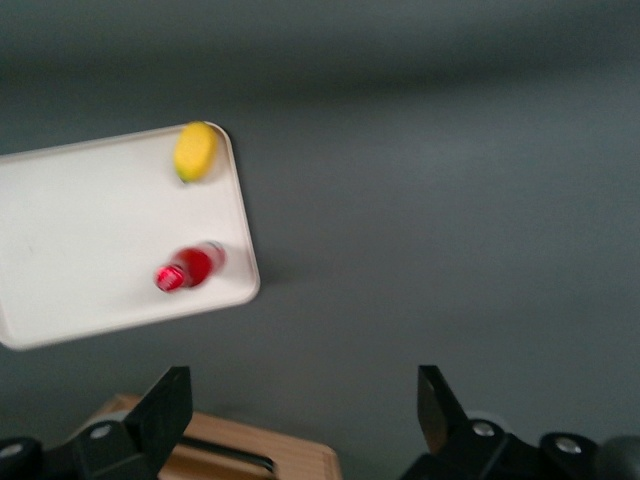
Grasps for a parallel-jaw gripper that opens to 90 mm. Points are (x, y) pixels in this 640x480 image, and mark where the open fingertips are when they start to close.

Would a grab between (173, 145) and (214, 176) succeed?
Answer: Yes

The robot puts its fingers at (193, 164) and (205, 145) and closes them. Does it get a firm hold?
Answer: No

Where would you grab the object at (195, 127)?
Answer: [[189, 122], [205, 184]]

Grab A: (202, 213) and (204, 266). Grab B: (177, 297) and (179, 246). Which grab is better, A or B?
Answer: B

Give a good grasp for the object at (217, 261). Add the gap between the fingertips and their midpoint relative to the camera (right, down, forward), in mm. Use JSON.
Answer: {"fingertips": [[180, 244], [180, 300]], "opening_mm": 68, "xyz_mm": [-172, 38, 458]}

